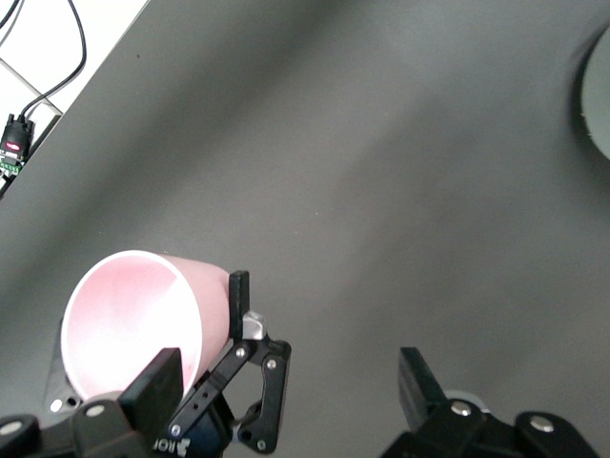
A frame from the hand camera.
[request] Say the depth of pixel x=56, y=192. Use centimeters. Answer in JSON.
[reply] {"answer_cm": 57}
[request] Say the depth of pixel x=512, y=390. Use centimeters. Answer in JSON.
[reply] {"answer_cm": 60}
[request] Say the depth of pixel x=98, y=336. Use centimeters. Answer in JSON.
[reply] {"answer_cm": 23}
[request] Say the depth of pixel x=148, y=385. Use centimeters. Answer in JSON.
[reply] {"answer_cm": 12}
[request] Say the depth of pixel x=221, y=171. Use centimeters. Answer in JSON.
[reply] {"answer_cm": 55}
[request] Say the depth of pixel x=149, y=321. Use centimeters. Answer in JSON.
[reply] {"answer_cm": 25}
